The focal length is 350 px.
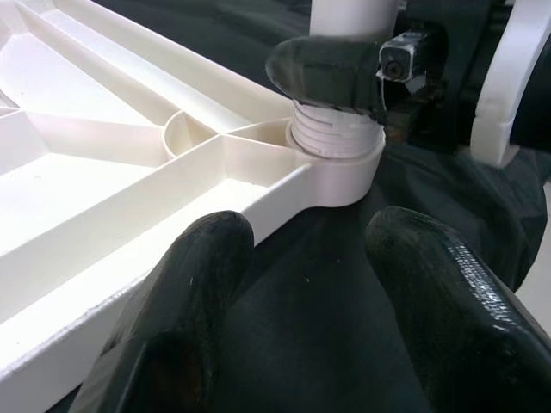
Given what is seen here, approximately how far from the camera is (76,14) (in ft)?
1.07

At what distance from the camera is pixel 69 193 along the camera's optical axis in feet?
0.58

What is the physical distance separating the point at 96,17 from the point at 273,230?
0.886 feet

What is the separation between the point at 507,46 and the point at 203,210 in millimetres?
134

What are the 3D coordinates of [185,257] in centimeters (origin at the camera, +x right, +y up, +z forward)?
(-1.8, -1.1, 7.0)

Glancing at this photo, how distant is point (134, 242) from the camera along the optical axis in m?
0.16

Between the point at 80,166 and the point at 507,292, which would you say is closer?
the point at 507,292

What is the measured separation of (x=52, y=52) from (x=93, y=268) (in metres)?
0.24

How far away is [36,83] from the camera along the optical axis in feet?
0.83

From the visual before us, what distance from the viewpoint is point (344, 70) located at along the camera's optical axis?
0.12 meters

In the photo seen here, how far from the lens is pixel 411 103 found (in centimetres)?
11.2

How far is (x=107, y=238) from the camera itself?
0.15 meters

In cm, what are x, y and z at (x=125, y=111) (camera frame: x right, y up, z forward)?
(-9.9, 6.1, 22.7)

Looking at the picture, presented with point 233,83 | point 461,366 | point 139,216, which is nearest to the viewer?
point 461,366

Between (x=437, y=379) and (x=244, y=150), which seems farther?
(x=244, y=150)

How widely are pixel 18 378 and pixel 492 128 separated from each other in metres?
0.15

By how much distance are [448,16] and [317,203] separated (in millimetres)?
98

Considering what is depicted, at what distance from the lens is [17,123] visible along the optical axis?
0.18 metres

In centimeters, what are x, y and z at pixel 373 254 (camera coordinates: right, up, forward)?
(2.6, -1.3, 9.4)

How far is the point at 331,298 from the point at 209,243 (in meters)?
0.09

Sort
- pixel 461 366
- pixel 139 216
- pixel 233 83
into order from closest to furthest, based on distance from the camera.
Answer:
pixel 461 366, pixel 139 216, pixel 233 83

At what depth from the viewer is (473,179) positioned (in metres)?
0.21

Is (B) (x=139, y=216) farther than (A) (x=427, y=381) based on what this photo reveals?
Yes
